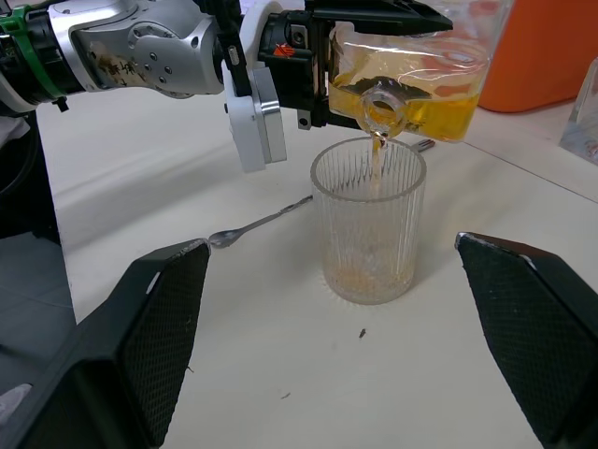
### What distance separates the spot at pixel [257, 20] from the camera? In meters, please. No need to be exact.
0.20 meters

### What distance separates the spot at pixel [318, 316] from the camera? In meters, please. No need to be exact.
0.25 meters

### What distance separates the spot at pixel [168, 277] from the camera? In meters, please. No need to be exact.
0.07 meters

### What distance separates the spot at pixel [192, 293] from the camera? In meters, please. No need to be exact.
0.09 meters

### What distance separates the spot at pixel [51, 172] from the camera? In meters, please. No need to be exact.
0.43 meters

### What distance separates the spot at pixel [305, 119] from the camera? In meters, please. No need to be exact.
0.24 meters

